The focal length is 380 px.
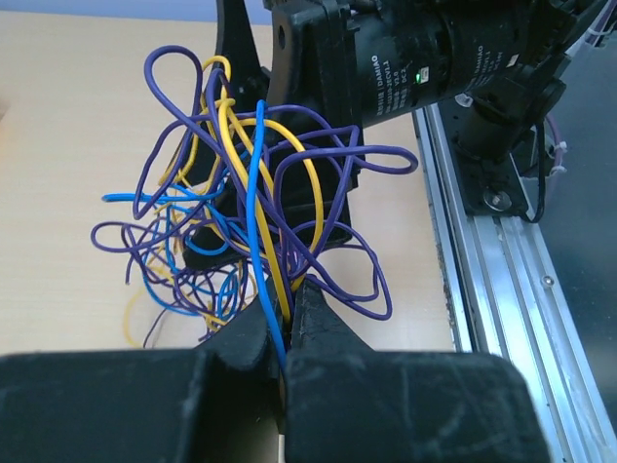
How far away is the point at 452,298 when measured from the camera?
365 mm

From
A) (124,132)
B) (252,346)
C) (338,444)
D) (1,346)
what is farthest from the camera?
(124,132)

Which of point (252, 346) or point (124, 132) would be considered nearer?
point (252, 346)

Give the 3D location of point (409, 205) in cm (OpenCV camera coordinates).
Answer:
(11.3, -2.9, 42.4)

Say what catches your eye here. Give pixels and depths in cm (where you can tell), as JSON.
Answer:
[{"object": "aluminium rail", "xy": [502, 290], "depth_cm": 37.0}, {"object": "blue wire", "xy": [252, 222]}]

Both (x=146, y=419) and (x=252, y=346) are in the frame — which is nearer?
(x=146, y=419)

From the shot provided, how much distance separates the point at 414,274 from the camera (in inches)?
14.82

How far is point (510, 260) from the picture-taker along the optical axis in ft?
1.281

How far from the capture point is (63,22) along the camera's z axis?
0.593 metres

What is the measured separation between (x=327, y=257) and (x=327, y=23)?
263 mm

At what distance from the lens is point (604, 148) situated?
502 mm

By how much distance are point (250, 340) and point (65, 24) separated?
2.337 ft

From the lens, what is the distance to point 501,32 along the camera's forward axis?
7.55 inches

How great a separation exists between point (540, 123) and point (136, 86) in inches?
19.50

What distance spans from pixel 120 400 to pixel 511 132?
0.460 metres

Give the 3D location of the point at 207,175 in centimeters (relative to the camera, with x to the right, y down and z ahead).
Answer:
(-6.4, -3.5, 24.1)

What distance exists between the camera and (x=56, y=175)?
42.5 cm

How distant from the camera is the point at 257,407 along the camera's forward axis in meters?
0.055
